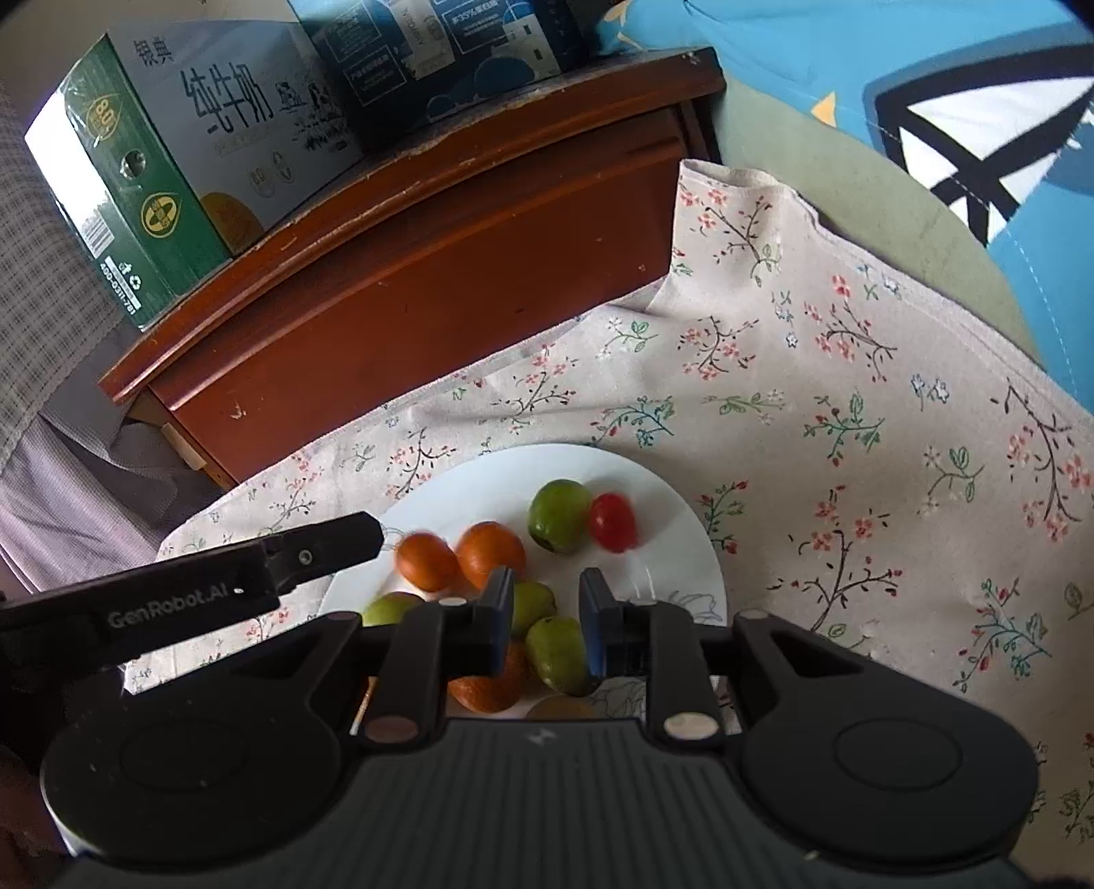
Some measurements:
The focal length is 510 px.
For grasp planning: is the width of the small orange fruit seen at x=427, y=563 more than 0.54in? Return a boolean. true
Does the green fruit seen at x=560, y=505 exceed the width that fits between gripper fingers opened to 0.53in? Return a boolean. true
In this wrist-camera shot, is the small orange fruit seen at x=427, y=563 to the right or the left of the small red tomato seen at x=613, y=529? left
